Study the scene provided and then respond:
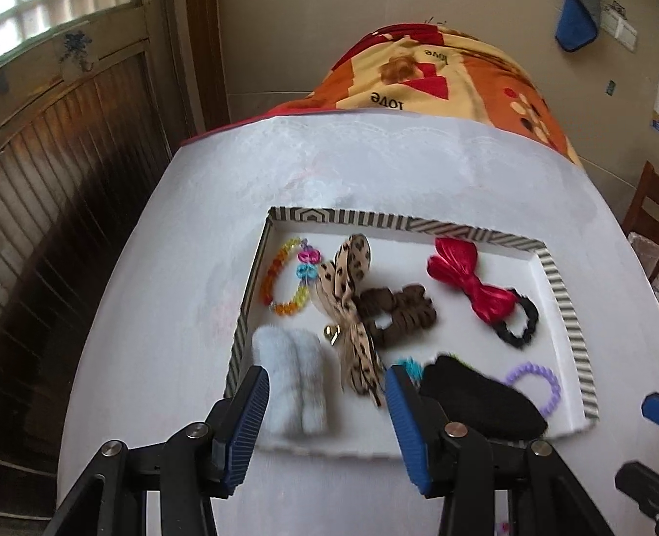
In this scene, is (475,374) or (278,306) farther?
(278,306)

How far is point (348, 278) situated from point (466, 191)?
0.227 meters

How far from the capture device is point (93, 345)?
0.736 feet

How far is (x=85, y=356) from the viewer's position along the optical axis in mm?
216

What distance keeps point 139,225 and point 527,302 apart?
0.460 meters

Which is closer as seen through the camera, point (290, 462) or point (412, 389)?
point (412, 389)

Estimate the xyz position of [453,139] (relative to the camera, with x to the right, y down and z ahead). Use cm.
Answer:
(17.6, -18.6, 37.6)

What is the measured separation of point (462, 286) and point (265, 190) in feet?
0.812

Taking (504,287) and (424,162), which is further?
(424,162)

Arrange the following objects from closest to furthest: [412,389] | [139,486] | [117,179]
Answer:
1. [139,486]
2. [412,389]
3. [117,179]

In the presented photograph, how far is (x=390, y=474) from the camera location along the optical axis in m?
0.180

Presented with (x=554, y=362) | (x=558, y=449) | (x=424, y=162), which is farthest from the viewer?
(x=424, y=162)

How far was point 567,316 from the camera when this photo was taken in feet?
0.805

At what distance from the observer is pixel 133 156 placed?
16.58 inches

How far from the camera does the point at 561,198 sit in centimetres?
37.3

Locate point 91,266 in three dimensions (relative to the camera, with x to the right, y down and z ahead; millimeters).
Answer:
(-361, -12, 350)

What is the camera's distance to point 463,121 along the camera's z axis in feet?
1.263

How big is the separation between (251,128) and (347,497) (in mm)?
441

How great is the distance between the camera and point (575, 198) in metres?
0.380

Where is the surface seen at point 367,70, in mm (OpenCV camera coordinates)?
(70, -368, 465)

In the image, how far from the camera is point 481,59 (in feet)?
1.546

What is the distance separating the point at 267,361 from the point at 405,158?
12.01 inches

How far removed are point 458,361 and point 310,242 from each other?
19.0 centimetres
